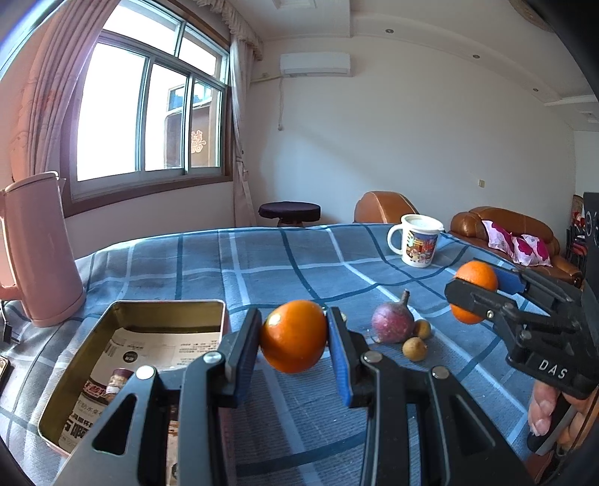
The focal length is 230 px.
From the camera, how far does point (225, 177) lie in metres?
2.123

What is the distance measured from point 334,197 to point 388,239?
6.811ft

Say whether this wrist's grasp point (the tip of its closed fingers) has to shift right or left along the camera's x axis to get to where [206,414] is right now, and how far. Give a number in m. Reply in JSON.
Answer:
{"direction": "left", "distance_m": 0.024}

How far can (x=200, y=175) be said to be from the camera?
1.778 meters

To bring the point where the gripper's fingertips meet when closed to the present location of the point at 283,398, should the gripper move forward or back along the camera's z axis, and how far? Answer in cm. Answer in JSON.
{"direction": "forward", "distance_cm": 3.7}

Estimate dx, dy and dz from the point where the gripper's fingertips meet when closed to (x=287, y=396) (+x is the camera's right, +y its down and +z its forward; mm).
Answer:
(-4, 86, 39)

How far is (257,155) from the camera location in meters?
2.440

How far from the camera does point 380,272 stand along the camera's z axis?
419 millimetres

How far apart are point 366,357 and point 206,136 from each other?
2.354 metres

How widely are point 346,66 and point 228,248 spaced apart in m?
2.526

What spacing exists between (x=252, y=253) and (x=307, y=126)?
7.598ft

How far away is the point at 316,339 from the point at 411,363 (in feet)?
0.555

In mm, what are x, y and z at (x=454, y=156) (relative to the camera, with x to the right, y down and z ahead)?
(1869, -1150, 1968)

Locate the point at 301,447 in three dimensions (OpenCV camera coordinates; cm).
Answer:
(0.6, 13.9, 12.2)

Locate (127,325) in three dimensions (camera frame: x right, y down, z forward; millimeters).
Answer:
(-207, 87, 221)

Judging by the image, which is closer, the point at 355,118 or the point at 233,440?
the point at 233,440

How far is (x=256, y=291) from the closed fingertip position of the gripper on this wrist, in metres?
0.209

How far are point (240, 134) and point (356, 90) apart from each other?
136.5 centimetres

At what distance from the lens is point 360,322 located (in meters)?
0.276

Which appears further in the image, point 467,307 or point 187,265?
point 187,265

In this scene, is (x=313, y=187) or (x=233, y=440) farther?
(x=313, y=187)

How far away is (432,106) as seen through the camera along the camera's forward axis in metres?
1.823

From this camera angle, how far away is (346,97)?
2018 millimetres

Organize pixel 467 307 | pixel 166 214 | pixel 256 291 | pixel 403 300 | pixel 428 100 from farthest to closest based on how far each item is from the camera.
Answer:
pixel 428 100
pixel 166 214
pixel 256 291
pixel 403 300
pixel 467 307

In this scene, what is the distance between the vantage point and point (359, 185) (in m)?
2.343

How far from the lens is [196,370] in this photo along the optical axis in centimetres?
6.8

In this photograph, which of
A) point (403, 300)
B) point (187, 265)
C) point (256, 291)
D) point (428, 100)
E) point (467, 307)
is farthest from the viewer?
point (428, 100)
